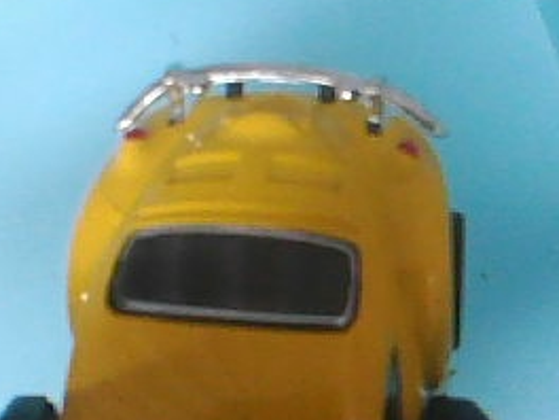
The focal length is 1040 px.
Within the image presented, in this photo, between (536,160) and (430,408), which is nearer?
(430,408)

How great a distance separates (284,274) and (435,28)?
0.16m

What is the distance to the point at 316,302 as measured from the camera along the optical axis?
99 millimetres

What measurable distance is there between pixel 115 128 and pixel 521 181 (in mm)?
97

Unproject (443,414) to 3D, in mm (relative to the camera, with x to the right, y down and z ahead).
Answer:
(17, 21, 109)

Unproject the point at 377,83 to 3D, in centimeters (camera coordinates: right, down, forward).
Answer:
(2.1, -2.7, 22.6)

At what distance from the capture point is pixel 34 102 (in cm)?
25.7

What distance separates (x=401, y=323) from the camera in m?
0.10

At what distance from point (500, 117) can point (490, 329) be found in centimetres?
4.8

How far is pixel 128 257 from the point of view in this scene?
0.10 m

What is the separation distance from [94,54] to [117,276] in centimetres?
16.3

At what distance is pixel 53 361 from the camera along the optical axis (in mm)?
252

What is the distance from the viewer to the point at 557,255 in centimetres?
23.8

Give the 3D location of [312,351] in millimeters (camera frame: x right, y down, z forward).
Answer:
(3, 13, 98)

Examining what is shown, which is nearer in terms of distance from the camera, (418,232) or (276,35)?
(418,232)

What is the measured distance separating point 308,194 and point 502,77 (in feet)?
0.48

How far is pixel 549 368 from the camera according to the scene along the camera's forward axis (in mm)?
236

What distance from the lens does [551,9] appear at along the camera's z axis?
0.787ft

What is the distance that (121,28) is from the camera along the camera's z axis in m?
0.26

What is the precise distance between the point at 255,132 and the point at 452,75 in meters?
0.14

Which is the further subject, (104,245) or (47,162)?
(47,162)
